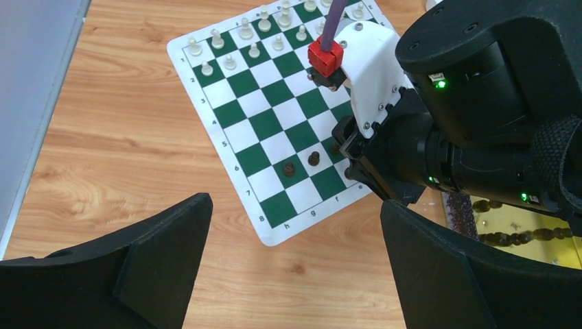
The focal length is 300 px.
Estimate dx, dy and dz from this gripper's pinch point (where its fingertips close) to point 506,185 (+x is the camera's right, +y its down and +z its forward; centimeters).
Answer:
(11.5, -0.9, 1.0)

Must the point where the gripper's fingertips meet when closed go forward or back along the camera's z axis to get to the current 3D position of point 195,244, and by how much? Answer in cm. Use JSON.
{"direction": "back", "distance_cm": 2.0}

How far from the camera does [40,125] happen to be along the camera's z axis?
1.282 feet

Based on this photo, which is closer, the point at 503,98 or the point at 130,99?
the point at 503,98

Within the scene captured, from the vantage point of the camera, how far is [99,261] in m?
0.067

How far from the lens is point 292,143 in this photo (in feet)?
1.328

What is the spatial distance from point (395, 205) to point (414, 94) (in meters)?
0.141

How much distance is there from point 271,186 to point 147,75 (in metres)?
0.239

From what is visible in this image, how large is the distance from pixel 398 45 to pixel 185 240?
140mm

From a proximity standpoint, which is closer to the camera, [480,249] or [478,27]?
[480,249]

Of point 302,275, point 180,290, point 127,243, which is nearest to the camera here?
point 127,243

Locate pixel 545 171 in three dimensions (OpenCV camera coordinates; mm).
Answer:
(114, 2, 133)

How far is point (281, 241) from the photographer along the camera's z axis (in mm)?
367

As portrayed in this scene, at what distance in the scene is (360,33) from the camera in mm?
204

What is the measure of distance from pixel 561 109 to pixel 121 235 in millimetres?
172

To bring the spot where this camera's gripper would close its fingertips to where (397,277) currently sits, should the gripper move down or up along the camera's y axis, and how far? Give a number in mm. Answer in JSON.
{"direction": "down", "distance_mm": 28}

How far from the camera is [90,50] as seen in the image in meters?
0.424

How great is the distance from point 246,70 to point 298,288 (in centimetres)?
30.7

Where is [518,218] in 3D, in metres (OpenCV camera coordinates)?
(0.301, 0.069, 0.396)

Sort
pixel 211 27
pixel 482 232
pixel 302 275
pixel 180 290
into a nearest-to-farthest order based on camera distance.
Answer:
pixel 180 290, pixel 302 275, pixel 482 232, pixel 211 27

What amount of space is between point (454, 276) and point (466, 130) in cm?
9.2

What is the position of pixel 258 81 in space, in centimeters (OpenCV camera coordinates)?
(-5.4, -12.4, 42.7)

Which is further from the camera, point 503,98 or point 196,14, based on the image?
point 196,14

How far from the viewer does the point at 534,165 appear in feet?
0.450

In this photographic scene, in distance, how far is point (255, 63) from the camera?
0.435 metres

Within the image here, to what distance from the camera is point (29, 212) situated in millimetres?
357

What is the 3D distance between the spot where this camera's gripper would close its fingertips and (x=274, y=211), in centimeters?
23.3
